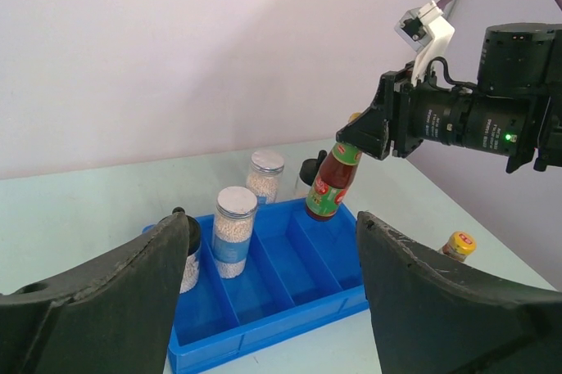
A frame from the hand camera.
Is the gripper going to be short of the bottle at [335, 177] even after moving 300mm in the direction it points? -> No.
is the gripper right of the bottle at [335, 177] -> No.
